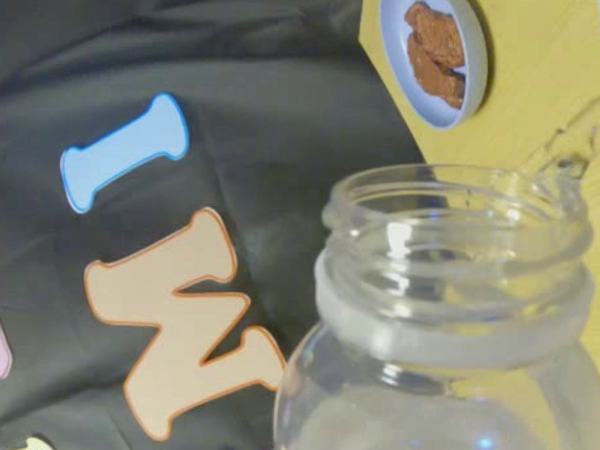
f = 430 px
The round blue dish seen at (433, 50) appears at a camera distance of 40 centimetres.
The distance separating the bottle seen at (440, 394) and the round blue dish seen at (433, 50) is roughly 43 centimetres.
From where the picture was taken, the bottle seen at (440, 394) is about 7 centimetres away.
